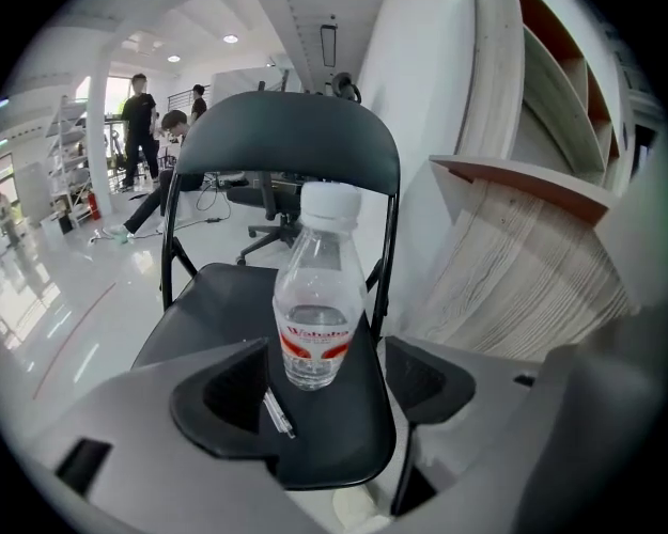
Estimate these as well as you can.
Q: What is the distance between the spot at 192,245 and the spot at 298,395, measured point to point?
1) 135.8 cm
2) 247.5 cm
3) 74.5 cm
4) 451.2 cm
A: 1)
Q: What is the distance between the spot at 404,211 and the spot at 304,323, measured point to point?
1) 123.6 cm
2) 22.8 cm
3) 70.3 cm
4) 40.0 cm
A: 4)
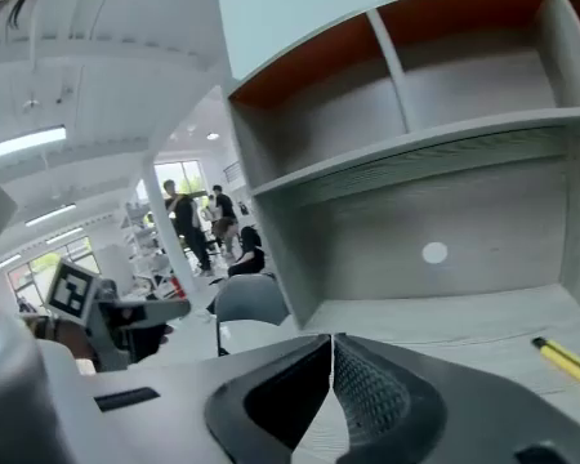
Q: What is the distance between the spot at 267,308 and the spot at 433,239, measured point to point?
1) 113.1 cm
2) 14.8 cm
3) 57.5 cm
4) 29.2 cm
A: 3)
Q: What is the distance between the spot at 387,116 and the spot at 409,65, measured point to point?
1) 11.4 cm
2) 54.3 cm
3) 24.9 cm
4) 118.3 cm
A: 1)
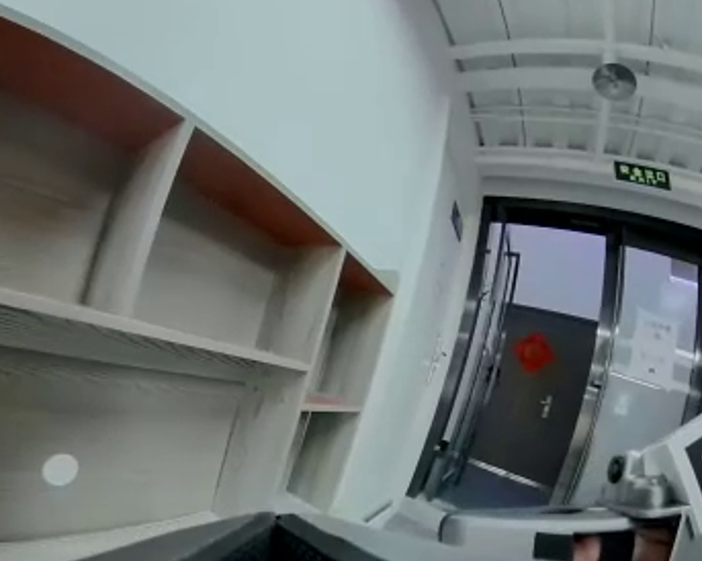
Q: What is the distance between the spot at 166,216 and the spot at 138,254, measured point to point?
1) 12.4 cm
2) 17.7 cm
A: 2)
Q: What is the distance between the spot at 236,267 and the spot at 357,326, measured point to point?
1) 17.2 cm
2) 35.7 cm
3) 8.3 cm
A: 2)
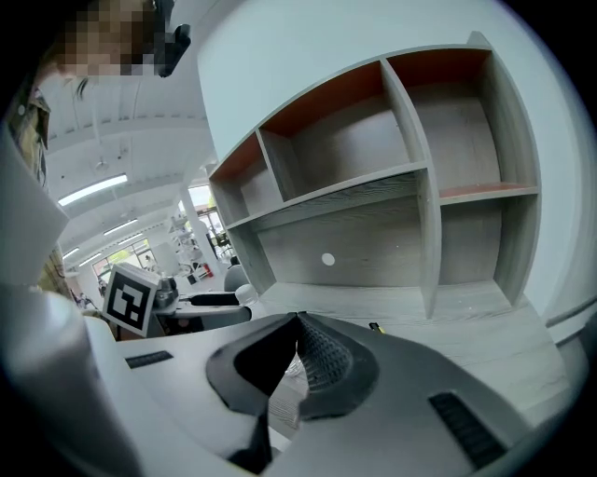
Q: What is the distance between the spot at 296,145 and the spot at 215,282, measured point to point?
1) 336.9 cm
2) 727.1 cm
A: 1)
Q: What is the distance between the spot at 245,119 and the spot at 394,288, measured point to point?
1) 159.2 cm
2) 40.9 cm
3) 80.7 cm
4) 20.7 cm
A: 3)
